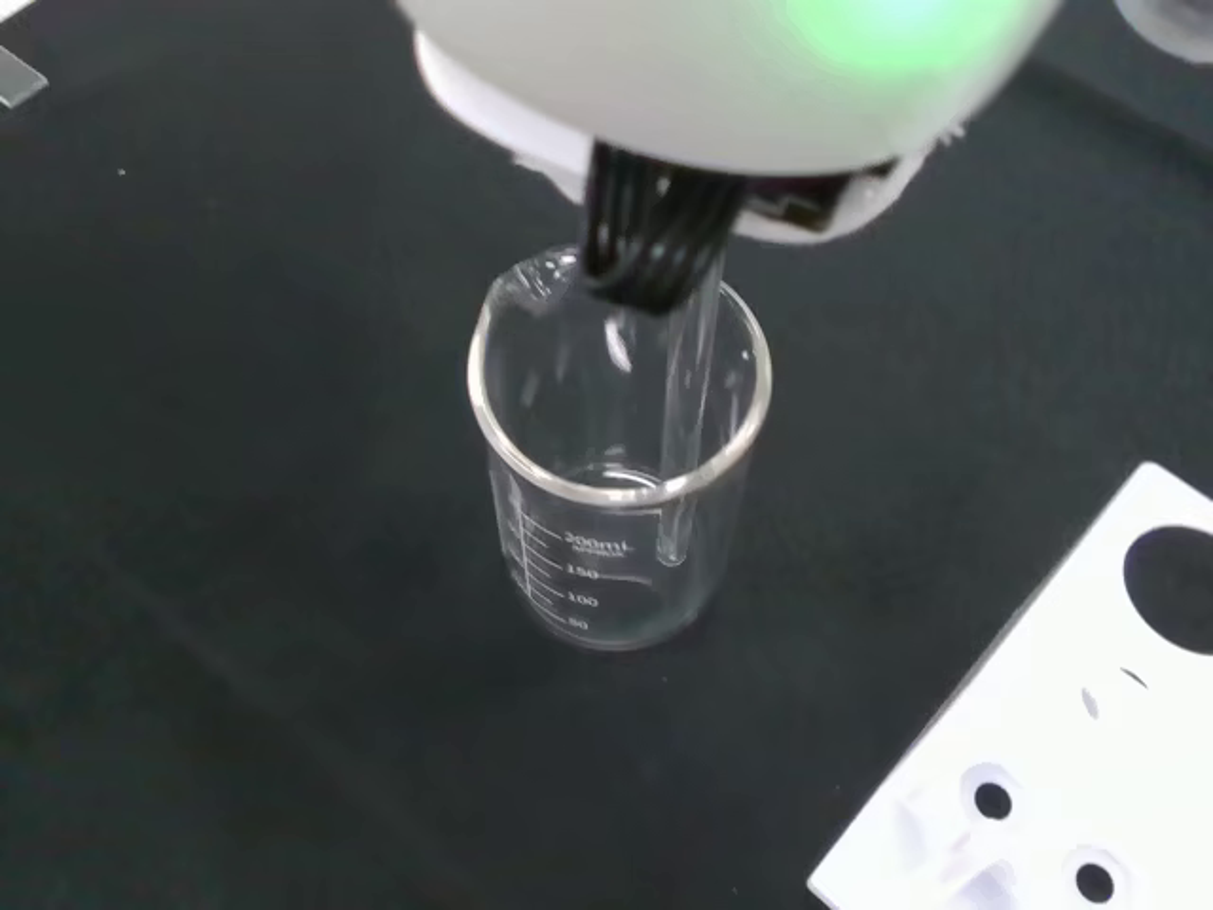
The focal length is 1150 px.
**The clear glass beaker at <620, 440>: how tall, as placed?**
98 mm

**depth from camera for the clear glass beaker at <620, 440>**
330 mm

